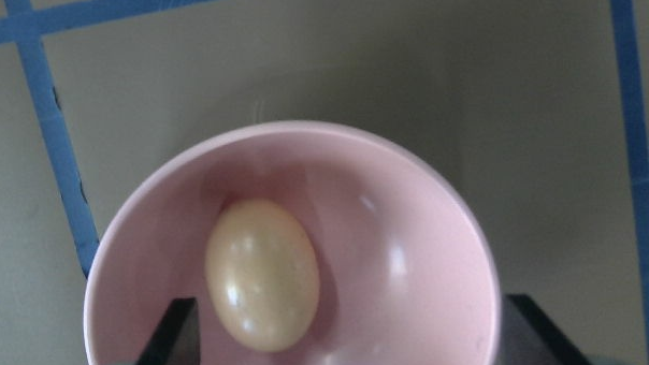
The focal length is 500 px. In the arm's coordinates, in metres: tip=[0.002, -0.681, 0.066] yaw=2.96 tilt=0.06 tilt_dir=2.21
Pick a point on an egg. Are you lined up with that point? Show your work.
Egg: at (260, 262)
Going straight down, the gripper lands at: (331, 247)
Error right in the picture ~ -0.028 m
Error up in the picture ~ 0.005 m, ignoring height (the point only appears below the landing spot because of the viewpoint)
Picture right, in the arm's axes = (cos(yaw), sin(yaw)) = (cos(2.96), sin(2.96)) = (-0.984, 0.181)
Picture up, in the arm's axes = (-sin(yaw), cos(yaw)) = (-0.181, -0.984)
Move = error right * picture right + error up * picture up = -0.028 * (-0.984, 0.181) + 0.005 * (-0.181, -0.984) = (0.027, -0.010) m
Target = tip + move = (0.002, -0.681) + (0.027, -0.010) = (0.029, -0.691) m
Distance to move = sqrt(0.027**2 + (-0.010)**2) = 0.029 m
Lined up (within 0.02 m)? 0.029 >= 0.02, so no
